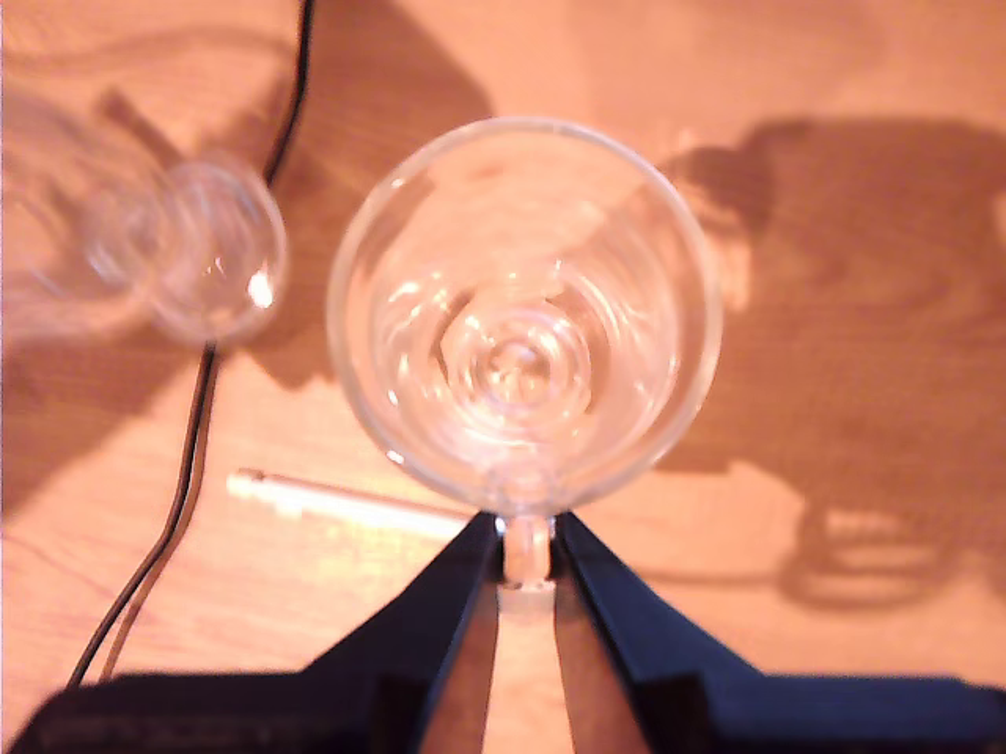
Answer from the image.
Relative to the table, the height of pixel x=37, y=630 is 0 mm.
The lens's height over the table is 284 mm.
